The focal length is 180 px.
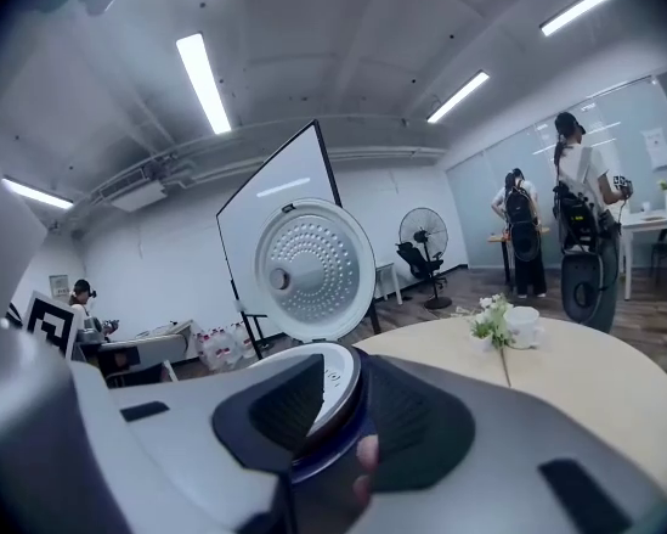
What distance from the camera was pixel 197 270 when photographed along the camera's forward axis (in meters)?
2.739

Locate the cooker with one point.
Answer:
(322, 472)

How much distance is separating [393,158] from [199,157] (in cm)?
364.3

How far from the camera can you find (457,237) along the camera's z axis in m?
3.659

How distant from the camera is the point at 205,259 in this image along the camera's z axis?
277.2 cm

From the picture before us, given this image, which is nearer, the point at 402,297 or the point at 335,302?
the point at 335,302

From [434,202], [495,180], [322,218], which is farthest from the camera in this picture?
[434,202]

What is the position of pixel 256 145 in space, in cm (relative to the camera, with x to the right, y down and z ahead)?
(-131.0, -202.9, 265.0)

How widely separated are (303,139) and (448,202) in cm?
410.8

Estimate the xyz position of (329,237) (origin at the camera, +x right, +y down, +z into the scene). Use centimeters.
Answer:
(-0.6, -5.1, 31.5)

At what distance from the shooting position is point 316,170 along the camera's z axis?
2.412 feet

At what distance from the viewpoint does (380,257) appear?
3.331 m

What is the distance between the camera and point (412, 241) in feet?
8.965

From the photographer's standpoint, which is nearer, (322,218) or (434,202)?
(322,218)

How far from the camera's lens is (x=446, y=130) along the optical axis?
3.039m

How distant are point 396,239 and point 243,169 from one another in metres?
2.922

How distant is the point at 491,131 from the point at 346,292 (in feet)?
13.742

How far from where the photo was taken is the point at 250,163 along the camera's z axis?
241.1 cm
